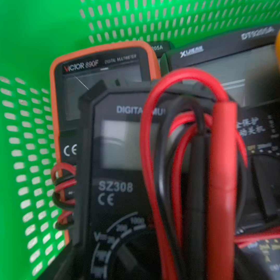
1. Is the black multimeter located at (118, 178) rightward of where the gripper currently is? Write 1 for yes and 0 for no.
0
